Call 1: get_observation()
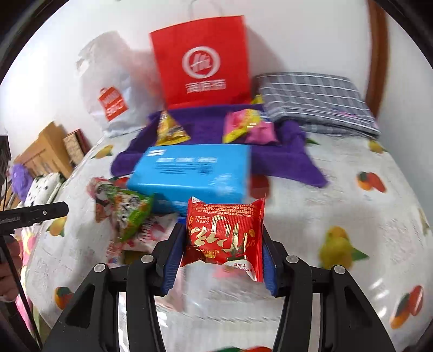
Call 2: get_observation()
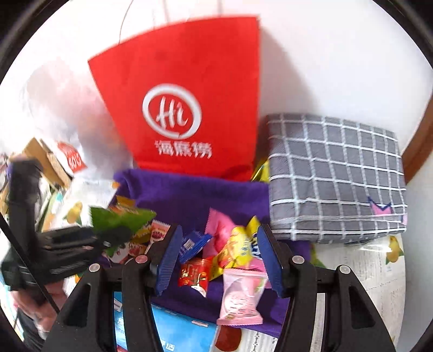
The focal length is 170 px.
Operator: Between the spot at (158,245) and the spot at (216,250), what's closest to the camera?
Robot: the spot at (158,245)
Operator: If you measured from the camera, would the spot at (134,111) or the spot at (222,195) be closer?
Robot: the spot at (134,111)
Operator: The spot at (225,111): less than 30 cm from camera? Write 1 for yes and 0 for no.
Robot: 1
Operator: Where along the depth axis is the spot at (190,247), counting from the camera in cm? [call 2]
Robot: 20.3 cm
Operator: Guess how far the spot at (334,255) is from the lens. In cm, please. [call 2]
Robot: 20.8 cm
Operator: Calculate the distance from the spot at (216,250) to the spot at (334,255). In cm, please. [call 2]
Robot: 19.3 cm
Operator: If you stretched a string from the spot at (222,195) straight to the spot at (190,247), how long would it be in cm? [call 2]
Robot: 10.7 cm
